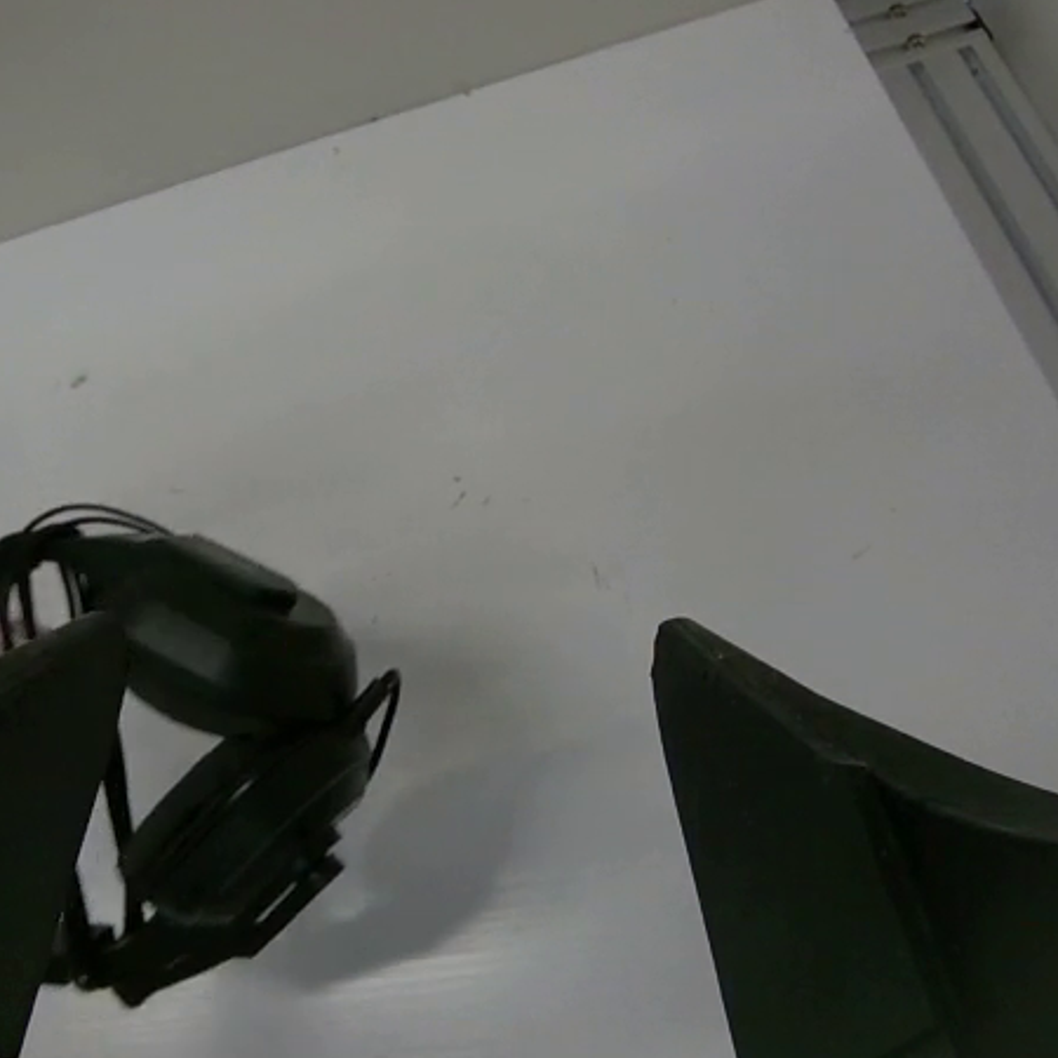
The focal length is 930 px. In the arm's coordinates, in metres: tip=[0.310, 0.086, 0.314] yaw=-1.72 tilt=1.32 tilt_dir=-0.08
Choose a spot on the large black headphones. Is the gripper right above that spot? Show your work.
Large black headphones: pixel (240, 654)
Going straight down, the gripper lands at: (591, 840)
Offset right in the picture ≈ -0.079 m
Offset up in the picture ≈ 0.034 m
Picture right, in the arm's axes = (cos(yaw), sin(yaw)) = (cos(-1.72), sin(-1.72)) = (-0.149, -0.989)
Picture up, in the arm's axes = (-sin(yaw), cos(yaw)) = (0.989, -0.149)
Move = offset right · picture right + offset up · picture up = -0.079 · (-0.149, -0.989) + 0.034 · (0.989, -0.149) = (0.045, 0.073) m
Target = tip + move = (0.310, 0.086) + (0.045, 0.073) = (0.355, 0.159) m
Distance to move = √(0.045² + 0.073²) = 0.086 m
Lined up (within 0.02 m)? 0.086 ≥ 0.02, so no
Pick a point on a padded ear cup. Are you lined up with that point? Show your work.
Padded ear cup: pixel (250, 814)
Going straight down, the gripper lands at: (591, 840)
Offset right in the picture ≈ -0.082 m
Offset up in the picture ≈ -0.009 m (as if seen from straight overhead; perspective puts the point's pixel above the landing spot)
Picture right, in the arm's axes = (cos(yaw), sin(yaw)) = (cos(-1.72), sin(-1.72)) = (-0.149, -0.989)
Picture up, in the arm's axes = (-sin(yaw), cos(yaw)) = (0.989, -0.149)
Move = offset right · picture right + offset up · picture up = -0.082 · (-0.149, -0.989) + (-0.009) · (0.989, -0.149) = (0.003, 0.082) m
Target = tip + move = (0.310, 0.086) + (0.003, 0.082) = (0.313, 0.168) m
Distance to move = √(0.003² + 0.082²) = 0.082 m
Lined up (within 0.02 m)? 0.082 ≥ 0.02, so no
